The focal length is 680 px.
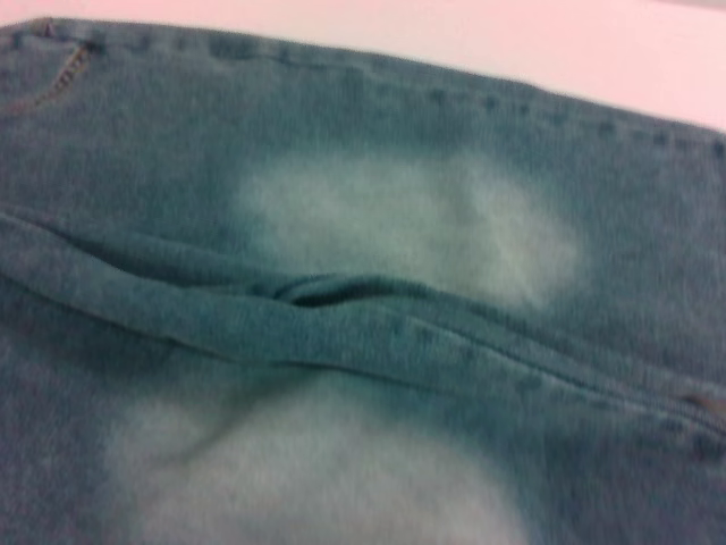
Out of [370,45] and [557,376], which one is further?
[370,45]

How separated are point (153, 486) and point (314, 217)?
0.468 ft

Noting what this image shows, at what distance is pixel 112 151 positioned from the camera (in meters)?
0.364

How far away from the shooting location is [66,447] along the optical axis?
27.9cm

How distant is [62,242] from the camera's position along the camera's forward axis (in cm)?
32.7

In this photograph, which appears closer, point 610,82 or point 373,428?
point 373,428

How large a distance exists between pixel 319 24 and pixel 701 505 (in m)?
0.330

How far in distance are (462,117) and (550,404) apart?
168mm

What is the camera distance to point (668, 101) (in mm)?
381

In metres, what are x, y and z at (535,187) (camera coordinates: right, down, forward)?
(0.083, -0.043, 0.345)

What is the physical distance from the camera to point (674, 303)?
305mm

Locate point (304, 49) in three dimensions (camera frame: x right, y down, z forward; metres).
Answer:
(-0.039, -0.132, 0.405)

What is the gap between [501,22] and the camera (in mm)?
422

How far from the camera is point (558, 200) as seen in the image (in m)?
0.341

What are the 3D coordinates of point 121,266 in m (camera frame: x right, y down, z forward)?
(-0.116, -0.004, 0.322)

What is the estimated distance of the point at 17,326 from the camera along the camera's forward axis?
0.311 metres

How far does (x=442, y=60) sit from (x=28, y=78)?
238 mm

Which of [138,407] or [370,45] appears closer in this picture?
[138,407]

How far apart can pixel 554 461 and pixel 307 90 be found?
0.237m

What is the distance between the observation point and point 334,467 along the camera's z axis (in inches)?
10.68

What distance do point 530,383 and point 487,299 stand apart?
0.046m
